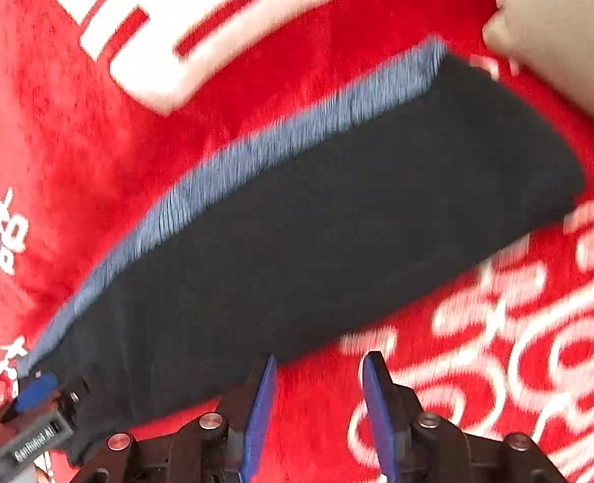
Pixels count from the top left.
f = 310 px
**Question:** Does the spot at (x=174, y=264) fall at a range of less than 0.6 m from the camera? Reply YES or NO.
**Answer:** YES

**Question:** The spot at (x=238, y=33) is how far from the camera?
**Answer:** 0.196 m

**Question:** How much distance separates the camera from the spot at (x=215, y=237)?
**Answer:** 0.215 m

